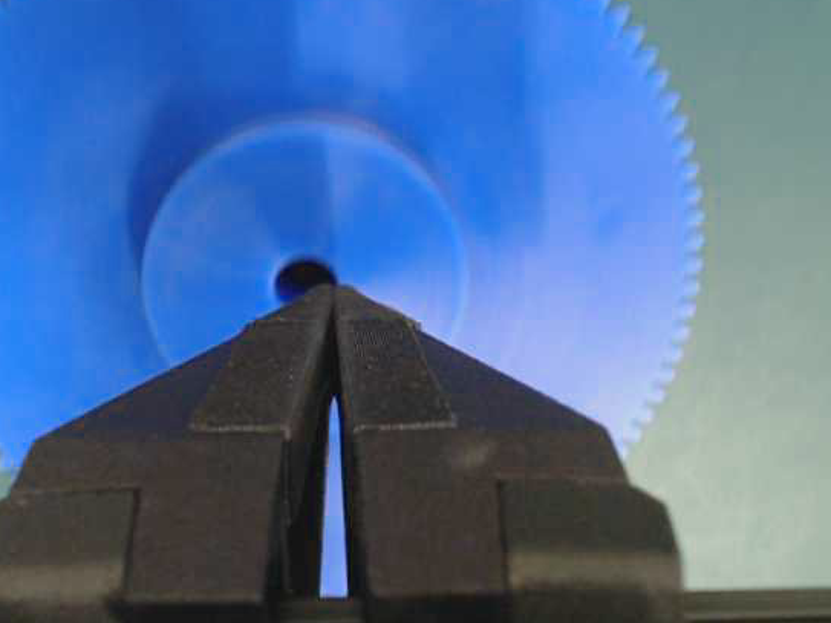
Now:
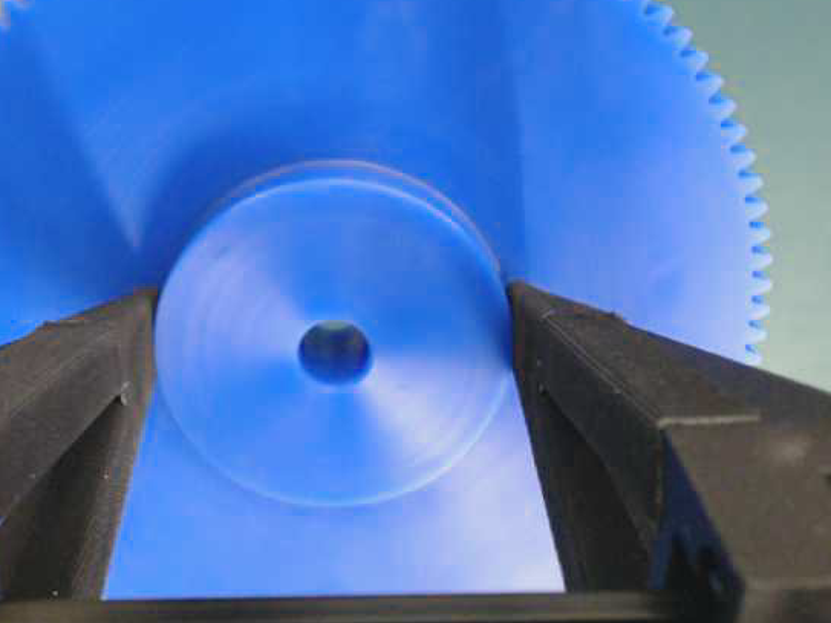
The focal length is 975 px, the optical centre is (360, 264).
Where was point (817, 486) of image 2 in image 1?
on the gripper
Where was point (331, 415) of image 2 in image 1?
out of view
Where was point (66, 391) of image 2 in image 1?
on the gripper
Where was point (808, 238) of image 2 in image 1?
[800, 256]
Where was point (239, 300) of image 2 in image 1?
out of view
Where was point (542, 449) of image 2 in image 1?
on the gripper
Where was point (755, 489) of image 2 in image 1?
on the gripper
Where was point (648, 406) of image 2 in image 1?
on the gripper
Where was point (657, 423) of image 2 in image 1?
on the gripper
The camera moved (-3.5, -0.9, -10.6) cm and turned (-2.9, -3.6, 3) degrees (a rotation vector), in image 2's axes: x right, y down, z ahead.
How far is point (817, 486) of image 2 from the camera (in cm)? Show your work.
Match in image 1: it moves with the camera, so can't triangulate
Estimated depth ≈ 8.8 cm
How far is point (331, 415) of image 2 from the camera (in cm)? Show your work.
Match in image 1: out of view, so can't triangulate
Estimated depth ≈ 16.7 cm
